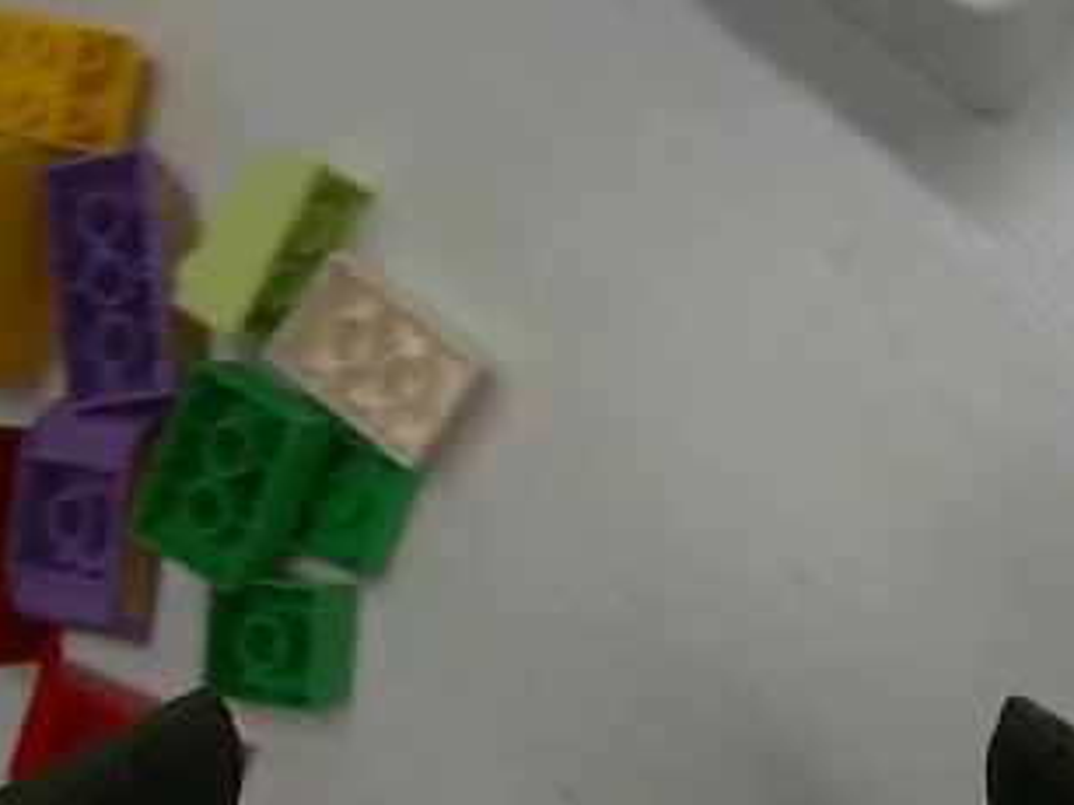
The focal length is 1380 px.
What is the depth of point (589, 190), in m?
0.341
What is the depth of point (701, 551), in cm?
33.7
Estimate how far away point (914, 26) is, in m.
0.290
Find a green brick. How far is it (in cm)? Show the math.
Position in the image: (281, 635)
Endpoints: (206, 639), (353, 649)
Apparent span = sqrt((353 - 206)^2 + (649 - 639)^2) = 147 px
Actual span: about 3.6 cm
Distance from the camera = focal length * actual span / apparent span = 1380 * 3.6 / 147 = 33.8 cm
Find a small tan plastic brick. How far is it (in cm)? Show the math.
Position in the image: (358, 344)
Endpoints: (332, 412), (418, 302)
Apparent span = sqrt((418 - 332)^2 + (412 - 302)^2) = 140 px
Actual span: about 3.4 cm
Distance from the camera = focal length * actual span / apparent span = 1380 * 3.4 / 140 = 33.5 cm
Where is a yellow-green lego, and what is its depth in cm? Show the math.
Position in the image: (295, 208)
Endpoints: (196, 319), (325, 166)
Apparent span = sqrt((325 - 196)^2 + (319 - 166)^2) = 200 px
Actual span: about 4.8 cm
Distance from the camera = focal length * actual span / apparent span = 1380 * 4.8 / 200 = 33.1 cm
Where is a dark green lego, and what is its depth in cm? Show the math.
Position in the image: (358, 512)
Endpoints: (336, 566), (380, 456)
Apparent span = sqrt((380 - 336)^2 + (566 - 456)^2) = 118 px
Actual span: about 3.1 cm
Distance from the camera = focal length * actual span / apparent span = 1380 * 3.1 / 118 = 36.3 cm
